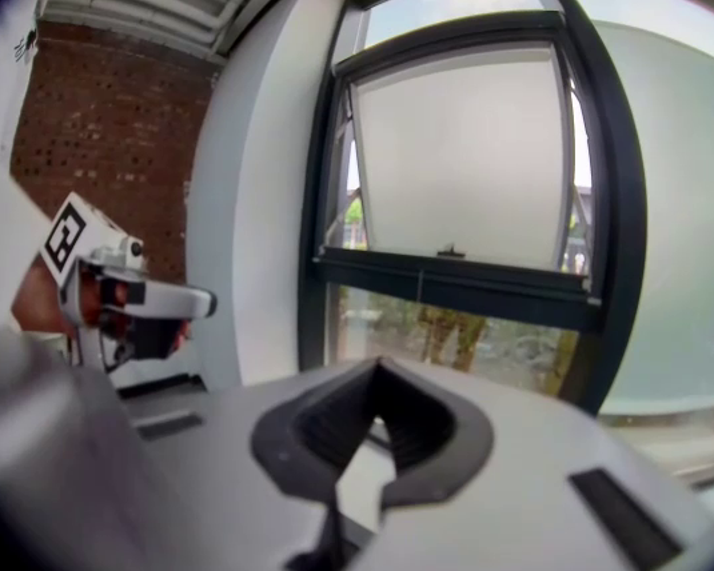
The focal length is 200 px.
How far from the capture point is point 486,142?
1.588ft

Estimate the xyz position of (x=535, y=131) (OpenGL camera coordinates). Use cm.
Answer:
(55.4, 46.9, -37.0)

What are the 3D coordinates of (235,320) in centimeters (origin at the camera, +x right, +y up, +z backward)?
(-37.8, -11.6, -58.8)

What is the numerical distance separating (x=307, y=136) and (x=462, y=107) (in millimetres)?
578

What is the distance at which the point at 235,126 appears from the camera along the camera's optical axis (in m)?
0.515

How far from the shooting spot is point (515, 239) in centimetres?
56.5

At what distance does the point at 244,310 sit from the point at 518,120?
107.1 cm

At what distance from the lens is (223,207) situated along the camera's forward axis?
0.561m

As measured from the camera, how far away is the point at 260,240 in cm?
60.8

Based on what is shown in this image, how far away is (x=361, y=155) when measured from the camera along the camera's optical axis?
0.763 meters

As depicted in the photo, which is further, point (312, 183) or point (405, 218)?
point (405, 218)

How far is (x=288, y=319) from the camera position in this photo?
0.765 m

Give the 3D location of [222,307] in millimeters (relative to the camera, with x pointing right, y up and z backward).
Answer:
(-448, -81, -617)

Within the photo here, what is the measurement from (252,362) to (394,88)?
1.158 m

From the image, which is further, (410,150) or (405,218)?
(405,218)

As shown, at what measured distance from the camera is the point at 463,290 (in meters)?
0.445

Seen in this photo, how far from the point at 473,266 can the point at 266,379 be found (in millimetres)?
794

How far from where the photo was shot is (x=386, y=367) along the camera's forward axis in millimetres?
104

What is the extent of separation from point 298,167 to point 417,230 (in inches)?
20.97

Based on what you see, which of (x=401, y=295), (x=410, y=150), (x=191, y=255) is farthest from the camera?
(x=191, y=255)

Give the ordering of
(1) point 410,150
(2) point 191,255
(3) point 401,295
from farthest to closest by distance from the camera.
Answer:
(2) point 191,255
(1) point 410,150
(3) point 401,295

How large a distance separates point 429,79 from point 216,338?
1.238 meters

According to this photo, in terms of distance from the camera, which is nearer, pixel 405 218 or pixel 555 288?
pixel 555 288
